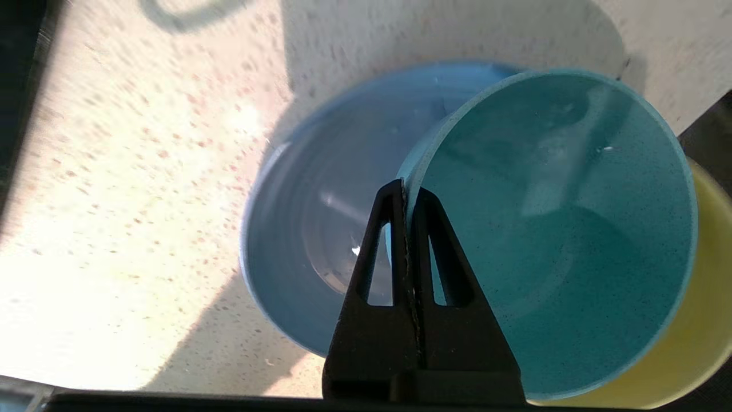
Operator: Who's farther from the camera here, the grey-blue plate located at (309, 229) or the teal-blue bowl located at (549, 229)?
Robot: The grey-blue plate is farther.
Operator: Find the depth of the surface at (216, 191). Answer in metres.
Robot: Maybe 0.189 m.
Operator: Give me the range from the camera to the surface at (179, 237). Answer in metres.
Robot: Somewhere near 0.200 m.
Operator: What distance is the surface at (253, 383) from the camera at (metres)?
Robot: About 0.284 m from the camera.
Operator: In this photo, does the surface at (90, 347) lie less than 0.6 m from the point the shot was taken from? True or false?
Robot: True
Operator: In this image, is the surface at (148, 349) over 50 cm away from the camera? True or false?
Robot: False
